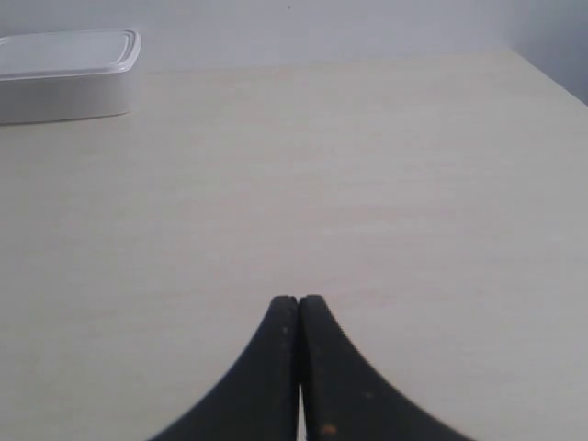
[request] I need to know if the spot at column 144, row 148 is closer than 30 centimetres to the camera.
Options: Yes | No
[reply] No
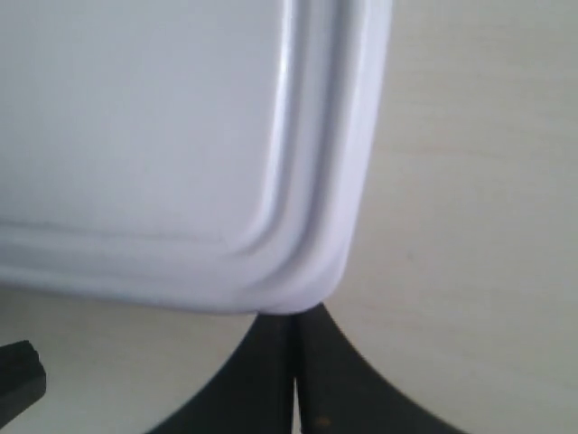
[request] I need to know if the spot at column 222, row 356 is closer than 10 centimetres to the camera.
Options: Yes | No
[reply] No
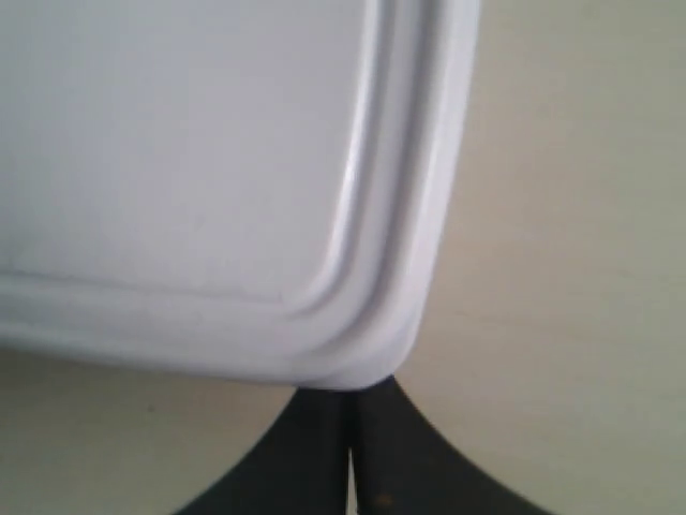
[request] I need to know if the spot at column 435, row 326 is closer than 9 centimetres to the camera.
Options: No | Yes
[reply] No
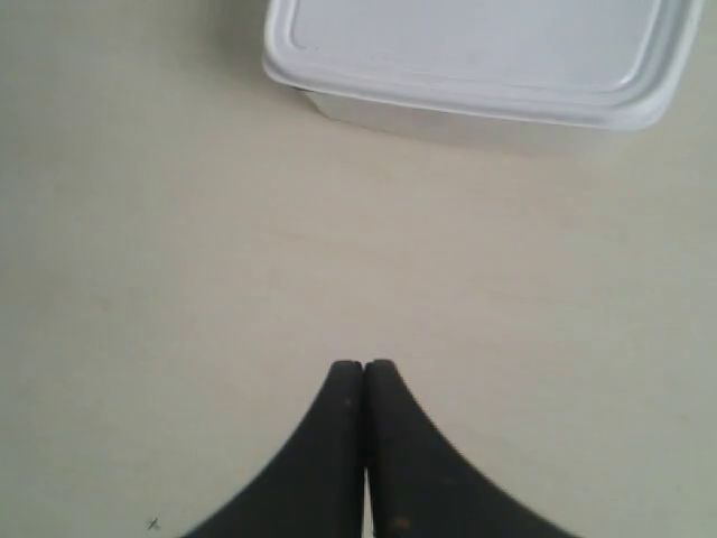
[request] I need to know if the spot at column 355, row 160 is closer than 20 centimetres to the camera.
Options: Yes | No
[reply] No
